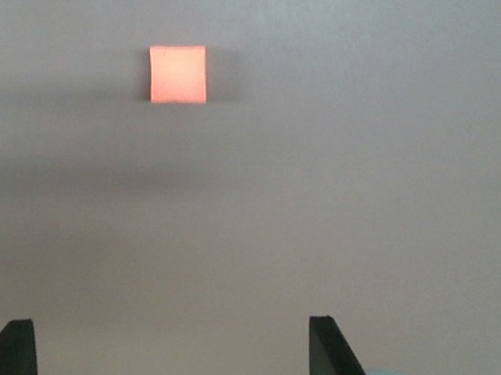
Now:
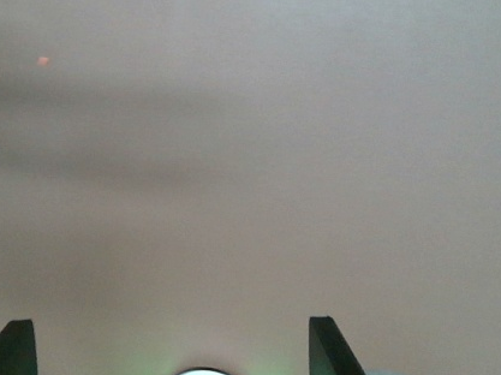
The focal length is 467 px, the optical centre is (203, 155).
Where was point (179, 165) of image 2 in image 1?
[114, 225]
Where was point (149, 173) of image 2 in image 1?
[82, 235]
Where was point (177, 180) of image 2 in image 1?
[112, 241]
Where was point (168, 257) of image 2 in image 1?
[108, 322]
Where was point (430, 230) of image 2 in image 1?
[382, 281]
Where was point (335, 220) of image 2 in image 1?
[283, 275]
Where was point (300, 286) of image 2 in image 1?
[251, 345]
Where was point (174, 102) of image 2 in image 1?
[104, 160]
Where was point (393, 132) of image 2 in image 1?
[337, 182]
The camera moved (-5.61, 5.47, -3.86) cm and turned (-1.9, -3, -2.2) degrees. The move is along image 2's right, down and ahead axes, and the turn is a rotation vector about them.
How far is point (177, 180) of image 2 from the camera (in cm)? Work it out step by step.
Same point in image 1: (112, 241)
Lens distortion: small
Without the rotation = (112, 241) rotated by (1.9, 3, 2.2) degrees = (135, 221)
Disparity in x = 135 - 177 = -42 px
Pixels from centre = 135 - 203 = -68 px
Depth = (focal length * move right - pixels from centre * move ahead) / disparity = (467 * (-5.61) - (-68) * (-3.86)) / (-42) = (-2619.87 - 262.48) / (-42) = -2882.35 / (-42) = 68.6 cm
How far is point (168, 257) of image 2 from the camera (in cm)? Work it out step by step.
Same point in image 1: (108, 322)
Lens distortion: small
Without the rotation = (108, 322) rotated by (1.9, 3, 2.2) degrees = (128, 300)
Disparity in y = 300 - 257 = 43 px
Pixels from centre = 300 - 155 = 145 px
Depth = (focal length * move down - pixels from centre * move ahead) / disparity = (467 * 5.47 - 145 * (-3.86)) / 43 = (2554.49 - (-559.7)) / 43 = 3114.19 / 43 = 72.4 cm
